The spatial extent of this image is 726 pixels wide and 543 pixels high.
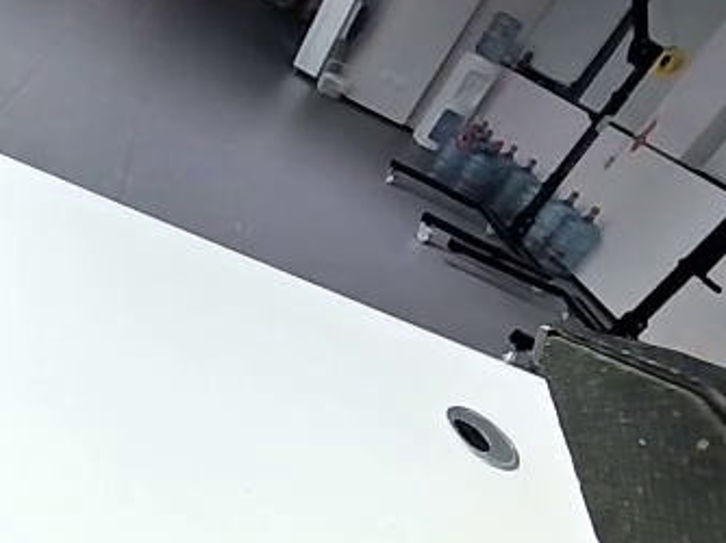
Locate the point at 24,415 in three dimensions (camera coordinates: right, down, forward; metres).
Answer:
(-0.150, 0.064, 0.273)

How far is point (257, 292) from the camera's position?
1.588 ft

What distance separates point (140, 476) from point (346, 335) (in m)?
0.24

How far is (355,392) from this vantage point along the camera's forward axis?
44.2 cm

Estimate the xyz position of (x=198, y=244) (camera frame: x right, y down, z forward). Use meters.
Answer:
(-0.127, -0.021, 0.498)

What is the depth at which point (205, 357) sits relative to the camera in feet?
1.26

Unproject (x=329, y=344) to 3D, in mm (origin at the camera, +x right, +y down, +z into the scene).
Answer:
(-25, 53, 478)

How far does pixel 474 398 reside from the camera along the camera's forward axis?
0.54m

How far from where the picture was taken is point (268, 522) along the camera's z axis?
0.30 metres

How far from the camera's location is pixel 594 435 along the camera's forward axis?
0.294ft

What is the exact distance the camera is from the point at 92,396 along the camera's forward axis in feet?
1.00

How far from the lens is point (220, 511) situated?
0.960 ft

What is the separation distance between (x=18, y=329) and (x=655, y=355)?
12.37 inches

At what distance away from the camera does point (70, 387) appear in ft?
0.99

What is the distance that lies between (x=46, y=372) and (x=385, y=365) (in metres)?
0.26
